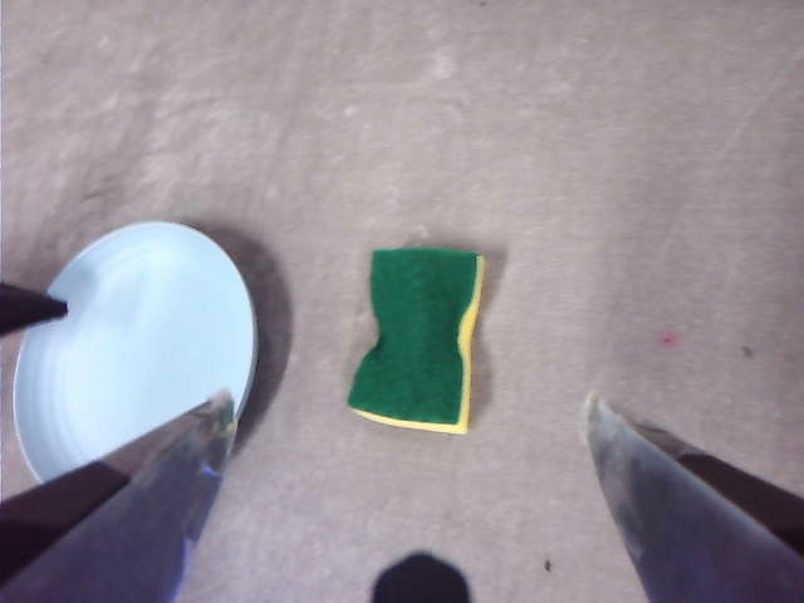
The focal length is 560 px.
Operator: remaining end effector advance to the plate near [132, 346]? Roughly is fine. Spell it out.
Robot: ten inches
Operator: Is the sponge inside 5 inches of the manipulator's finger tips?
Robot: nope
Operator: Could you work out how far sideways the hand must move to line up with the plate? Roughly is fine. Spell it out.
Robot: eight inches left
